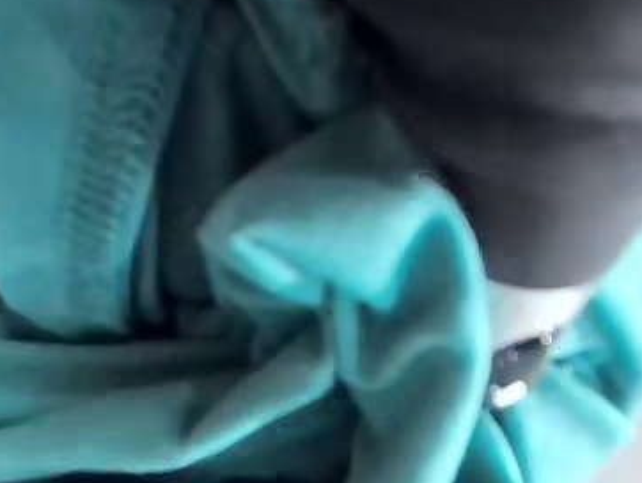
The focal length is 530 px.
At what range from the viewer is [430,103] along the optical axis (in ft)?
0.197

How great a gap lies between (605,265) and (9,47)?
0.081 meters

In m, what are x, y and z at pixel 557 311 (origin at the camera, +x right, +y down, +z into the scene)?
(0.031, 0.009, 0.073)

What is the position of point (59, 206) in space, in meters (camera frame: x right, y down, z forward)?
(-0.038, -0.005, 0.075)

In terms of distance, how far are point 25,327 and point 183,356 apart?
2.8 centimetres

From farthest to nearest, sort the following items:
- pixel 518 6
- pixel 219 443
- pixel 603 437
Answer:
pixel 603 437, pixel 219 443, pixel 518 6

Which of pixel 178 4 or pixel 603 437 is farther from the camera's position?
pixel 603 437

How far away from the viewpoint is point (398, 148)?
0.205ft

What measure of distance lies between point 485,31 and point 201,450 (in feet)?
0.203

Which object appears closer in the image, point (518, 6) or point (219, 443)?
point (518, 6)

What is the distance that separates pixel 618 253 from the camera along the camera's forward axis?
6.9cm

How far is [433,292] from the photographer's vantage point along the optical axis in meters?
0.064

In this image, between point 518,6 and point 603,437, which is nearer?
point 518,6

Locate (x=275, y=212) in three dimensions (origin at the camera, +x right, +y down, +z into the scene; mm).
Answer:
(-5, -4, 61)

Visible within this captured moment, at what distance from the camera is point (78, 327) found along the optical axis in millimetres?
83

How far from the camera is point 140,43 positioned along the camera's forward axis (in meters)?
0.065

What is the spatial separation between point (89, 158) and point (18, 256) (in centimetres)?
2.0

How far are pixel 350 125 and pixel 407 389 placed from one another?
3.4 cm

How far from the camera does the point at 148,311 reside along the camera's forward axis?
3.20 inches

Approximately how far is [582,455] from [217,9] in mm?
87

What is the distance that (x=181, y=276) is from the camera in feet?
0.259

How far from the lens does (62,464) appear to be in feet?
0.262

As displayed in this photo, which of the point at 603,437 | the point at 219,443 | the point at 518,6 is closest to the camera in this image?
the point at 518,6
